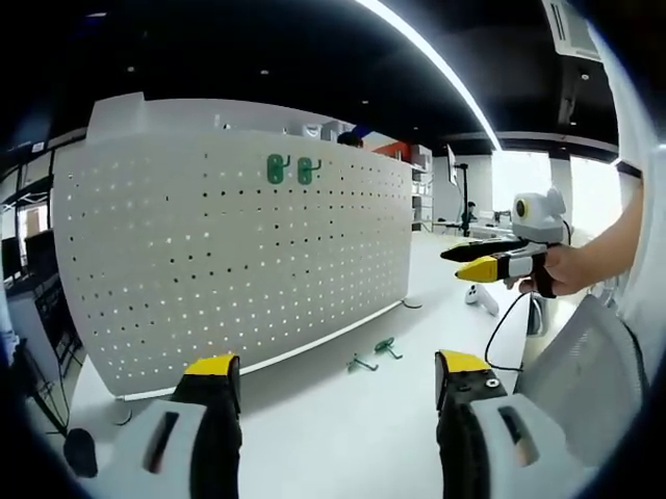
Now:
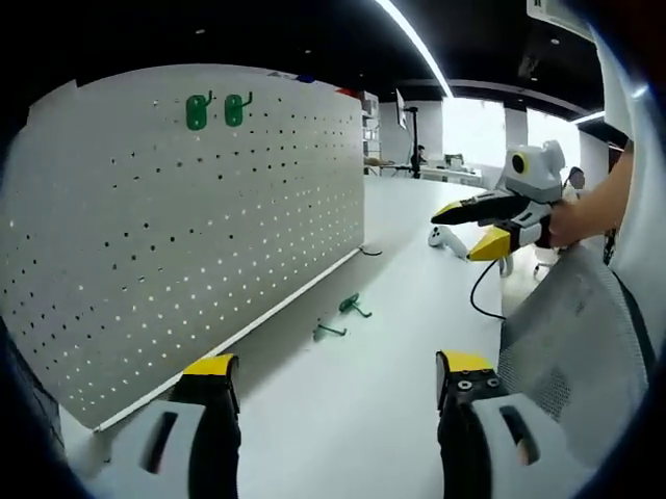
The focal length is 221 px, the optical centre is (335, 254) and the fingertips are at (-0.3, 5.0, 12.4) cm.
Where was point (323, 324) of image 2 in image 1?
[358, 359]
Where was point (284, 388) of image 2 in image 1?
[313, 405]
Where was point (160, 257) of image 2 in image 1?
[216, 282]
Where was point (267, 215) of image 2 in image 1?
[325, 262]
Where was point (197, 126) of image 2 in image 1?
[275, 180]
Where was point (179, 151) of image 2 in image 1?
[259, 198]
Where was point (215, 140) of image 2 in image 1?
[289, 194]
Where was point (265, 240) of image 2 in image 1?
[321, 282]
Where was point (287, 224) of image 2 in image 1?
[341, 271]
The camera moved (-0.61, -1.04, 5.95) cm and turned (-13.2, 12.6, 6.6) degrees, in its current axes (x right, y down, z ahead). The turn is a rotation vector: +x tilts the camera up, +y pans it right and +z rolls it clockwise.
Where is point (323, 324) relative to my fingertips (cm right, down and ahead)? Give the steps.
Match in image 1: (358, 359)
Lens distortion: too large to triangulate
Depth ≈ 32.8 cm
Right of the camera ≈ -2.0 cm
Down from the camera ≈ 10.9 cm
From the fingertips = (right, down, depth) - fingertips = (-2.0, 10.9, 32.8) - (-0.3, 5.0, 12.4) = (-1.7, 5.9, 20.4) cm
Would the fingertips close on that exact spot? no
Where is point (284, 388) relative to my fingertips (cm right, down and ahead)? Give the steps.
Match in image 1: (313, 405)
Lens distortion: too large to triangulate
Depth ≈ 22.7 cm
Right of the camera ≈ -6.2 cm
Down from the camera ≈ 16.3 cm
From the fingertips = (right, down, depth) - fingertips = (-6.2, 16.3, 22.7) - (-0.3, 5.0, 12.4) = (-5.9, 11.3, 10.3) cm
Would the fingertips close on that exact spot? no
